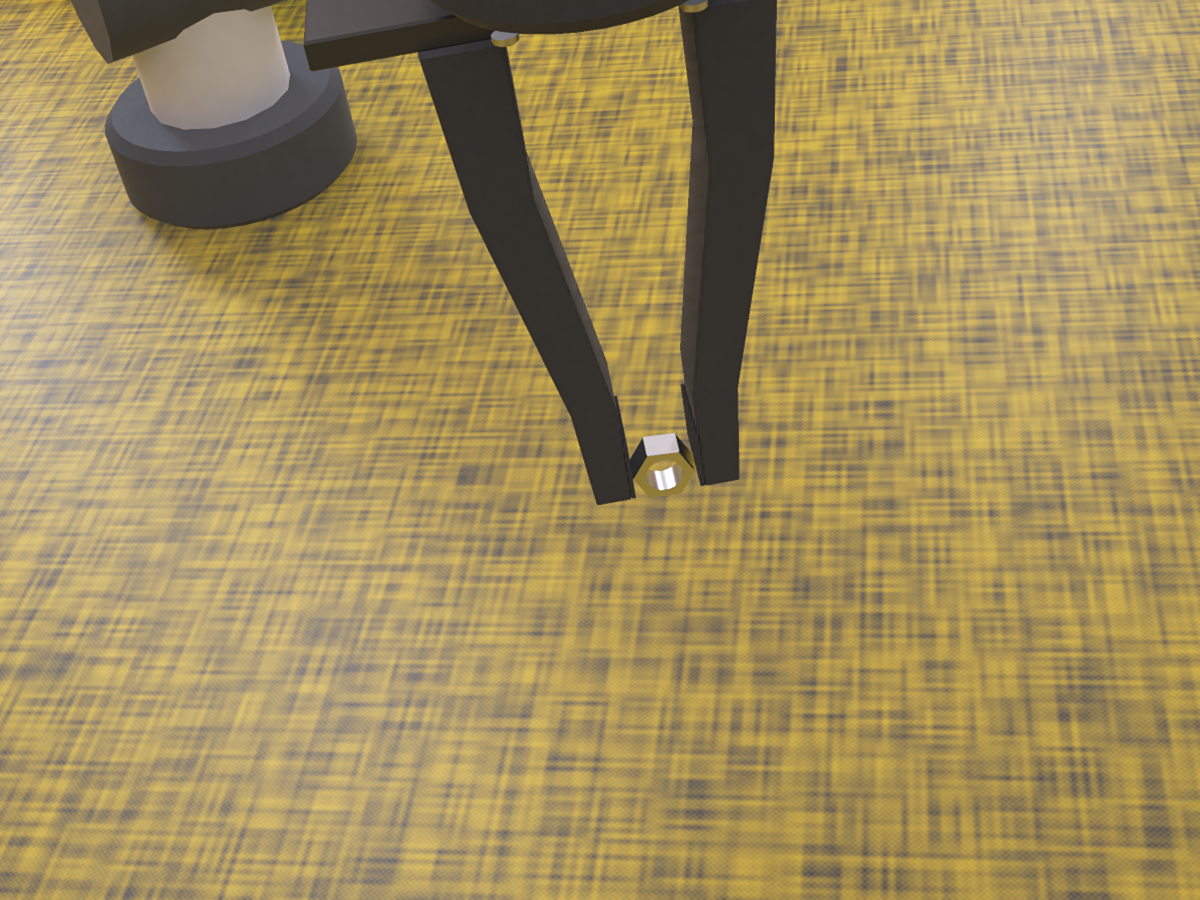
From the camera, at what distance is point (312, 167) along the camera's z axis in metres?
0.654

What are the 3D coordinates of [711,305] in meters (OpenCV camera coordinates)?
(0.023, -0.030, 0.353)

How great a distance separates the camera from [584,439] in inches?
14.62

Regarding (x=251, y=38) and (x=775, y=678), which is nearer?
(x=775, y=678)

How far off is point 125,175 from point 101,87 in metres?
0.125

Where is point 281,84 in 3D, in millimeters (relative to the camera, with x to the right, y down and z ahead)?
(-124, -142, 658)

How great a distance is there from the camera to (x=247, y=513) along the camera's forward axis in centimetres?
52.8

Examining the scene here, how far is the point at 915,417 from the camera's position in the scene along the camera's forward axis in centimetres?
52.1

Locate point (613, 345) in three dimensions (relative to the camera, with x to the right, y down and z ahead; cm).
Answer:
(0.5, -3.5, 56.9)

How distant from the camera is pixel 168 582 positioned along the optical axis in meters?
0.509

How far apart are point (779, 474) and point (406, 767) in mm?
145

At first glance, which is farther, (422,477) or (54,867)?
(422,477)

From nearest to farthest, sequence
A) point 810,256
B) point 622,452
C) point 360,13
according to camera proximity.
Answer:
point 360,13
point 622,452
point 810,256

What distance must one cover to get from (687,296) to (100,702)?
0.716ft

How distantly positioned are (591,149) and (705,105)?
0.348m

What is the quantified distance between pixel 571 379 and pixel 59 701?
206 mm

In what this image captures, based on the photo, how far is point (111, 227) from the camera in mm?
669

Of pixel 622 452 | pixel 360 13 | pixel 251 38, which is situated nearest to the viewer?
pixel 360 13

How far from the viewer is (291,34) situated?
2.553ft

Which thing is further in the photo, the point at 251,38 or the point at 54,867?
the point at 251,38

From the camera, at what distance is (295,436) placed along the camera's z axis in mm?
554

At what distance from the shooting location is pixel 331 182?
2.184ft

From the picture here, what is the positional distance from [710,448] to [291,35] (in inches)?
18.63
